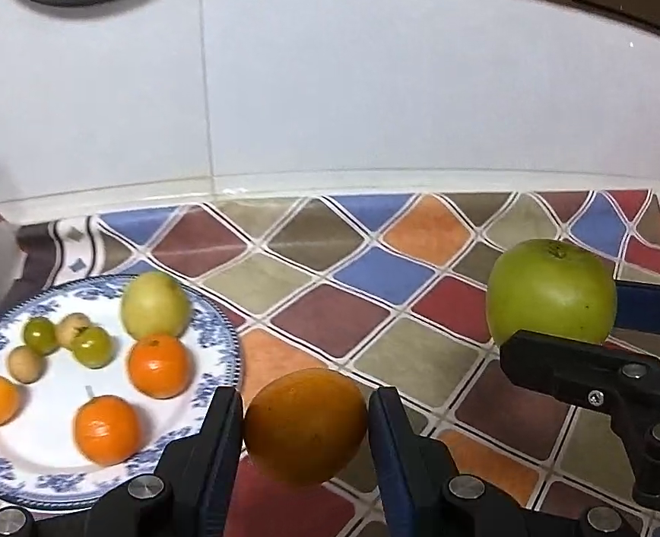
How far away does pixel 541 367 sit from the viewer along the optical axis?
13.4cm

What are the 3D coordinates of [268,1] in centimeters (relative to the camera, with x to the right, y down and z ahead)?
(-5.0, -22.7, 34.7)

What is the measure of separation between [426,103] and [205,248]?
250 mm

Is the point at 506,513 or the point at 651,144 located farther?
the point at 651,144

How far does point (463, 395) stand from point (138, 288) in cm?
22.8

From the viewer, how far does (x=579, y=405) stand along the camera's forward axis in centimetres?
12.0

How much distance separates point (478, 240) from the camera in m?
0.456

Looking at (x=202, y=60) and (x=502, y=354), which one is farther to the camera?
(x=202, y=60)

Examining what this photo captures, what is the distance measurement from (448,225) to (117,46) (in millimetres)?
350

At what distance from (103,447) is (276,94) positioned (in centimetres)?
31.7

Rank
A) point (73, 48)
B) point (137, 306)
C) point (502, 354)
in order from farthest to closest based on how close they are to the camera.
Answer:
point (73, 48) > point (137, 306) > point (502, 354)

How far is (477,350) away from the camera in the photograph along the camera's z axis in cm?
32.5

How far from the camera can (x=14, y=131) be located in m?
0.357

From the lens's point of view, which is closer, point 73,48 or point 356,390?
point 356,390

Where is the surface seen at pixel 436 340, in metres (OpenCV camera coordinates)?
(0.079, 0.052, 0.334)

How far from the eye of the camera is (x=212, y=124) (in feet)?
1.308

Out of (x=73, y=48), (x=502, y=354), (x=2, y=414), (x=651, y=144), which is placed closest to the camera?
(x=502, y=354)

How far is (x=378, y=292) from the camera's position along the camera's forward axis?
1.252 feet

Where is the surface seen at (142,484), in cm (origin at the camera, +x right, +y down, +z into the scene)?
(-3.4, 3.9, 7.4)

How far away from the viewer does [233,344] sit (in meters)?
0.304

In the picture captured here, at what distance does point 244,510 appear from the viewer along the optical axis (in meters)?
0.215

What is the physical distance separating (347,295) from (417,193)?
13.3 centimetres

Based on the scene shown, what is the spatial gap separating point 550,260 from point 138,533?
14.4 centimetres
